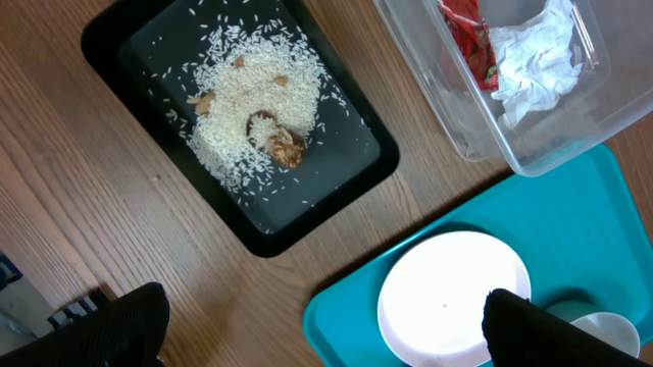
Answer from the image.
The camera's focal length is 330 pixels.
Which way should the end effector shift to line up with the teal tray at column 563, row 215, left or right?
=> Right
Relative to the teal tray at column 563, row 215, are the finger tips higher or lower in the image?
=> Lower
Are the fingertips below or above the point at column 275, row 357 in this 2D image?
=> Above
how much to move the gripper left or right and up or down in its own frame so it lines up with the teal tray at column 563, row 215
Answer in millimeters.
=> Right: 287 mm; down: 138 mm
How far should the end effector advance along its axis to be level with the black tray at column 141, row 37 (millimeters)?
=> 280 mm
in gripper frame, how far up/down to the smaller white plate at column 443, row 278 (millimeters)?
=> Down: 208 mm
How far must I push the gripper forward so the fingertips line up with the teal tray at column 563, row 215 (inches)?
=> 10.7 in
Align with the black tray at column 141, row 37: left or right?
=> Left
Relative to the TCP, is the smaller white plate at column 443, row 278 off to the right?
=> Yes
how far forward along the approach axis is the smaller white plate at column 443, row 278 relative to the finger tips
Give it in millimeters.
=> 241 mm
